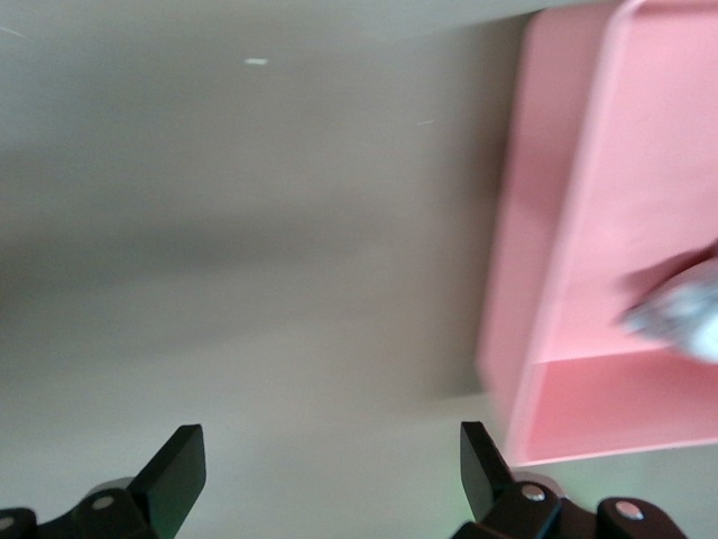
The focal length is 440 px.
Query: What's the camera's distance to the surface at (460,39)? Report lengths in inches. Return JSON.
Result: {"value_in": 10.3}
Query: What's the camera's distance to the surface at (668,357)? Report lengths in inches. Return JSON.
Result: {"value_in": 16.7}
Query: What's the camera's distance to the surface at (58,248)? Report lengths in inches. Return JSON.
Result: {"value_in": 12.1}
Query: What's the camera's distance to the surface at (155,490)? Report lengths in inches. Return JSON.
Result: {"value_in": 4.5}
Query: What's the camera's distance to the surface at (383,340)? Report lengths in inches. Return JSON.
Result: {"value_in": 15.2}
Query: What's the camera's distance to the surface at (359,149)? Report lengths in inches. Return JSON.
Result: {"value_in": 11.5}
